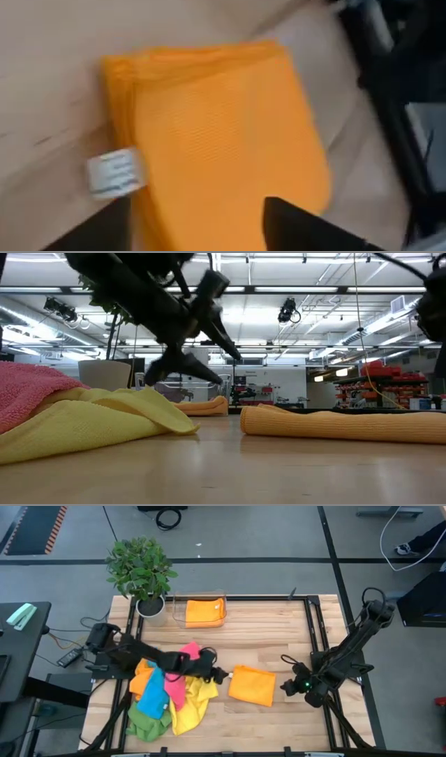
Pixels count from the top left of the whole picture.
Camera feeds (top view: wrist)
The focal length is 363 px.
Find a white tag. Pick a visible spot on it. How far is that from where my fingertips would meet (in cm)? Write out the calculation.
Where the fingertips would meet: pixel (204, 216), depth ≈ 11.0 cm
White tag: pixel (114, 173), depth ≈ 17.1 cm
Forward = object depth - fingertip depth = 17.1 - 11.0 = 6.1 cm
Right of the fingertips ≈ -3.7 cm
Down from the fingertips ≈ -0.9 cm
Total distance = √(forward² + right² + down²) = √(6.1² + (-3.7)² + (-0.9)²) = 7.2 cm
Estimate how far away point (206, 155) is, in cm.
21.1
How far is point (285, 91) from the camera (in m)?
0.286
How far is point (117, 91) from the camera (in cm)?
18.5
